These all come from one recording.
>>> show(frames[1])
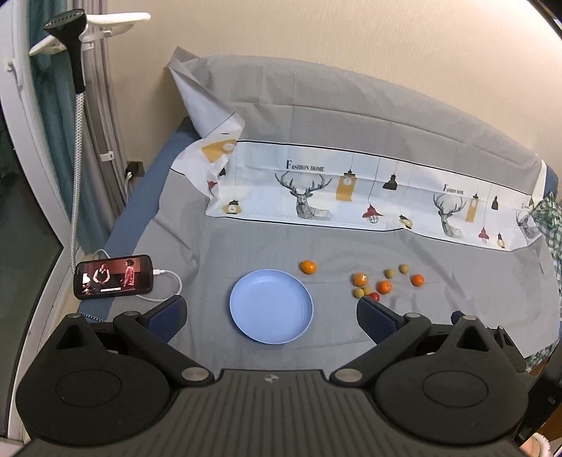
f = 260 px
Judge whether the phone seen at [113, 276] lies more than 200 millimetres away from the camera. Yes
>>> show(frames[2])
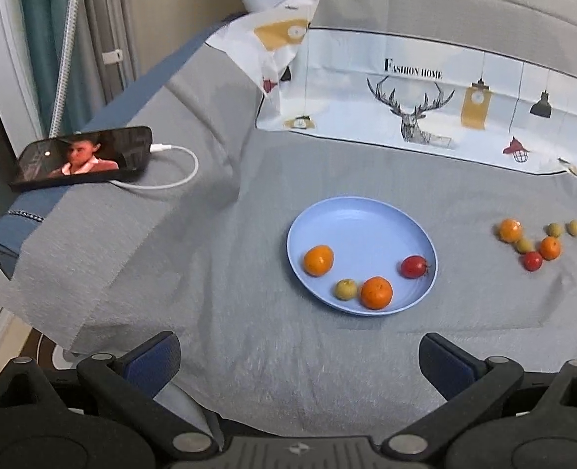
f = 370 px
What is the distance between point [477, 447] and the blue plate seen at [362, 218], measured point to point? 458 millimetres
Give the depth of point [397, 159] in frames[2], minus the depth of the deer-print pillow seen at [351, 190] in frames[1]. -231 millimetres
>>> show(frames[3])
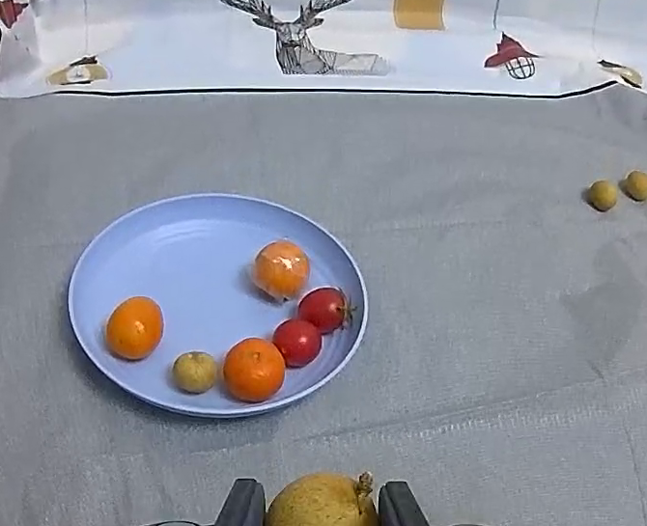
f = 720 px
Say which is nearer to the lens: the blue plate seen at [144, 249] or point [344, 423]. Point [344, 423]
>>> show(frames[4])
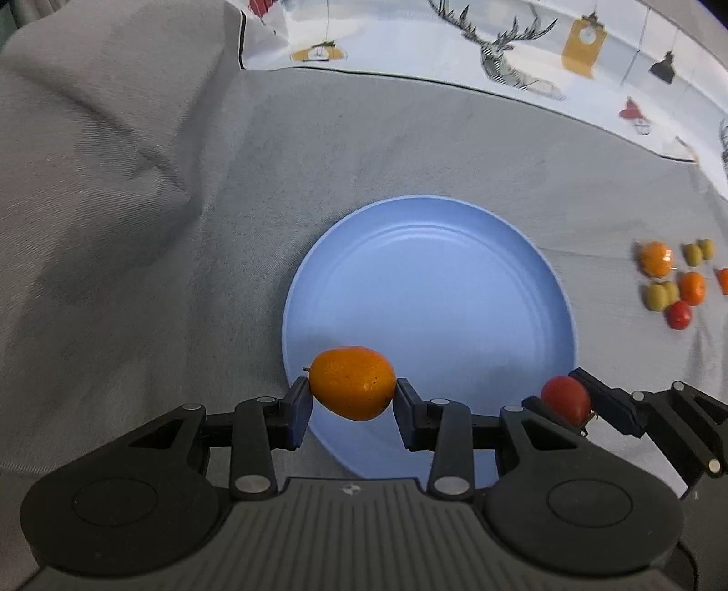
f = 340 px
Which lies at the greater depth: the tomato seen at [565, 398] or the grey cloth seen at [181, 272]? The grey cloth
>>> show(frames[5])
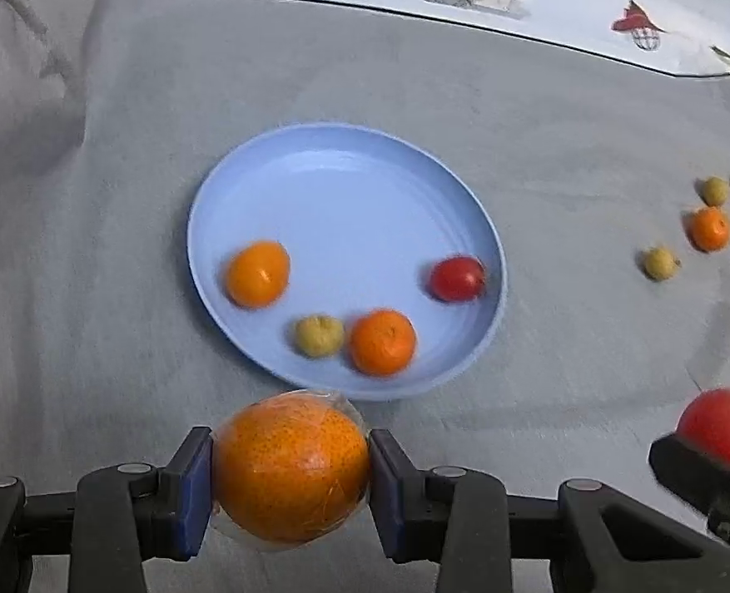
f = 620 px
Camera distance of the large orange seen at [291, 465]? 124 millimetres
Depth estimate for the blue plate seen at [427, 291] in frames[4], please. 214 millimetres
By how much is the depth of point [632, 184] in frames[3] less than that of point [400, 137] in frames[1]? 105 millimetres
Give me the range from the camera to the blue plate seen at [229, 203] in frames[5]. 362 millimetres
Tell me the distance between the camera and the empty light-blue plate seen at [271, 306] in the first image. 583 millimetres
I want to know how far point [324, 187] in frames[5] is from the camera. 389 millimetres
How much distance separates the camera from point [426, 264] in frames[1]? 724 millimetres
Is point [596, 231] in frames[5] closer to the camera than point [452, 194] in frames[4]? No
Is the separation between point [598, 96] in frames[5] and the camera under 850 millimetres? Yes
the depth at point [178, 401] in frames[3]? 403 millimetres
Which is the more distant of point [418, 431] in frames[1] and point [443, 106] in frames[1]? Point [443, 106] in frames[1]
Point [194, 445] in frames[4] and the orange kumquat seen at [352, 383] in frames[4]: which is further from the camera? The orange kumquat seen at [352, 383] in frames[4]
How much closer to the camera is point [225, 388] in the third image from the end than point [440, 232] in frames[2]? 84 millimetres
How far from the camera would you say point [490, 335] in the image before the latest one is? 207 millimetres
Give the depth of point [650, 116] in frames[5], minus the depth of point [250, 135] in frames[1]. -201 millimetres
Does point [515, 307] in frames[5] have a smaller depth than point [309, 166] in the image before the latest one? No
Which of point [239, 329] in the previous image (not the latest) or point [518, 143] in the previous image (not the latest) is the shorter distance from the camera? Point [239, 329] in the previous image (not the latest)
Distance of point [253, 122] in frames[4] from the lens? 266 millimetres
